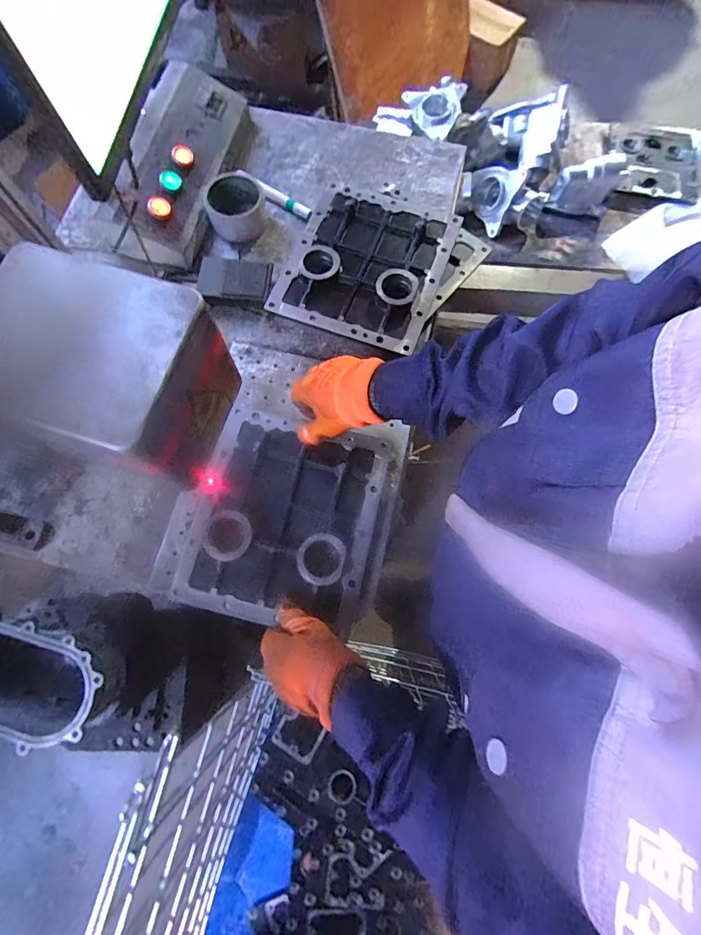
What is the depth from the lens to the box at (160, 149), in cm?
64.1
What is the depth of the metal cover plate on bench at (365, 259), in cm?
59.1
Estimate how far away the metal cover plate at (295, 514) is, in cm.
50.3
